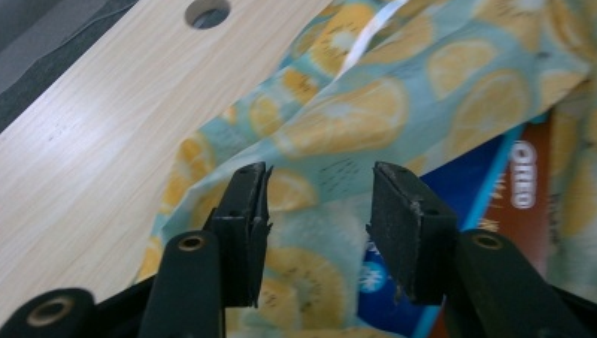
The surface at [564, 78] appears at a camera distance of 180mm.
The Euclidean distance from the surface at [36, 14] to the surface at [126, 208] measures 1669mm.
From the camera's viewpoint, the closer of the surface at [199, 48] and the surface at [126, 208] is the surface at [126, 208].
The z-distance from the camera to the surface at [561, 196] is 178mm.
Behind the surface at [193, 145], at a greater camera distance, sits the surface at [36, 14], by 1164mm.
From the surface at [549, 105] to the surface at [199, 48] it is 287mm.
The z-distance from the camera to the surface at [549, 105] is 180mm.
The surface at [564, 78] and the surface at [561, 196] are 66mm apart.
